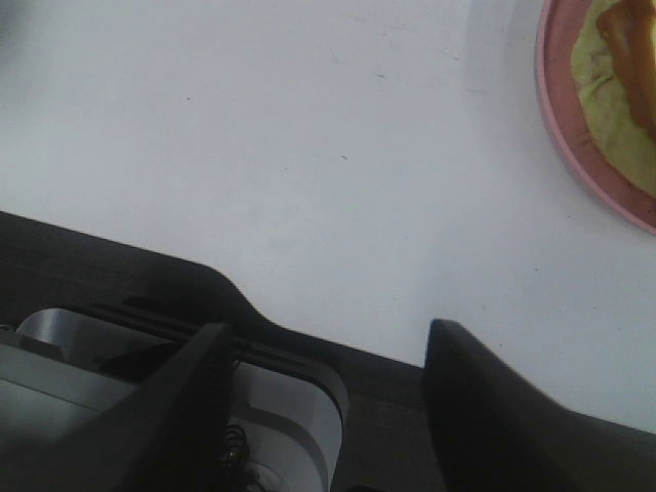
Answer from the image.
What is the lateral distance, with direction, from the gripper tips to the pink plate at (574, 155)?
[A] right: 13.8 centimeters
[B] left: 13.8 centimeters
[A] right: 13.8 centimeters
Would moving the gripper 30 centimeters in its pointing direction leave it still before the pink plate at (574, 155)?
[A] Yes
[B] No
[B] No
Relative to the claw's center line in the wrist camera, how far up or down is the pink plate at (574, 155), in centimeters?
Up: 0.9 centimeters
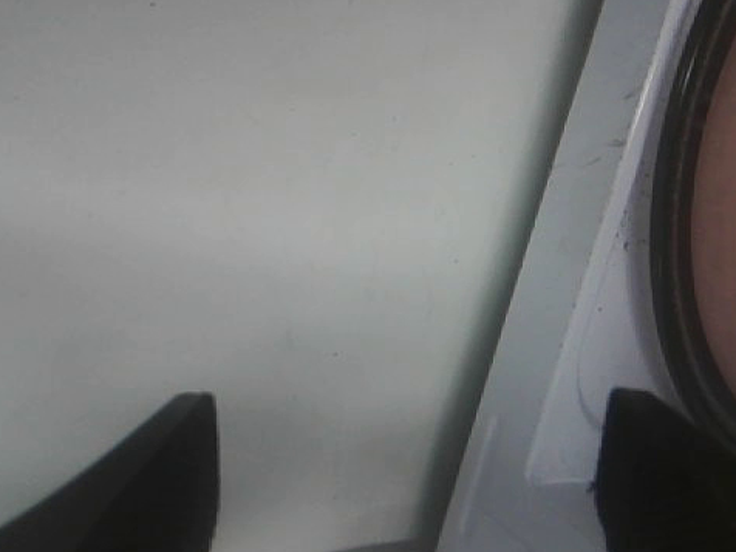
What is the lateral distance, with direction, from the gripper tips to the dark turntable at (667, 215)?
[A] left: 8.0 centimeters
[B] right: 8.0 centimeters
[B] right: 8.0 centimeters
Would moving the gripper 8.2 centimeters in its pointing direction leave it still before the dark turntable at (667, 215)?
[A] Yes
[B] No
[A] Yes
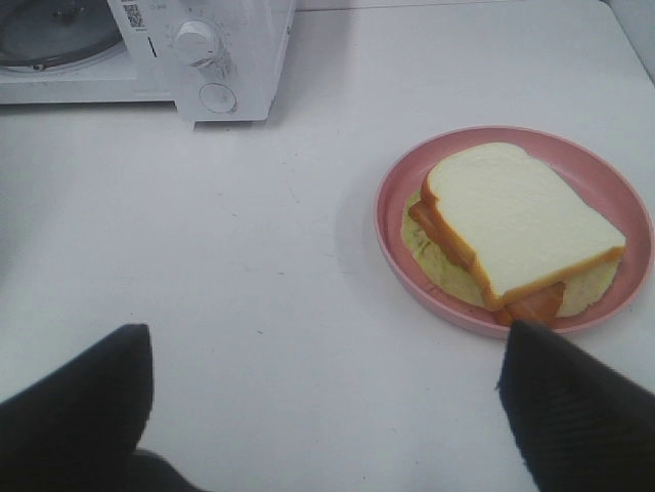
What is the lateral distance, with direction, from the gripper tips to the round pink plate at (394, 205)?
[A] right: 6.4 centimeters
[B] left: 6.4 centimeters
[A] right: 6.4 centimeters
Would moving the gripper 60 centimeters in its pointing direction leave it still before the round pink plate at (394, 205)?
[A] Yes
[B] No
[B] No
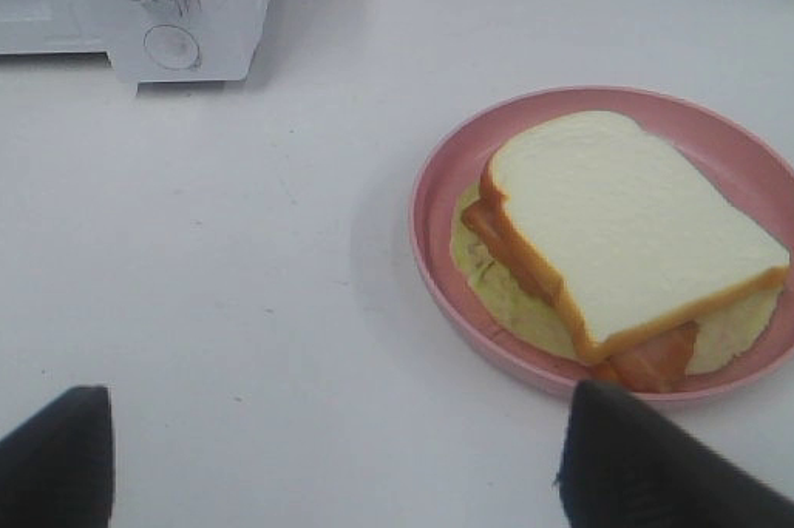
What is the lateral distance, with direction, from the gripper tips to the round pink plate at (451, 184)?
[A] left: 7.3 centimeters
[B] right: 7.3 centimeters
[B] right: 7.3 centimeters
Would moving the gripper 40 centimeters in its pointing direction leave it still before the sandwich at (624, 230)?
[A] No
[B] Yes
[A] No
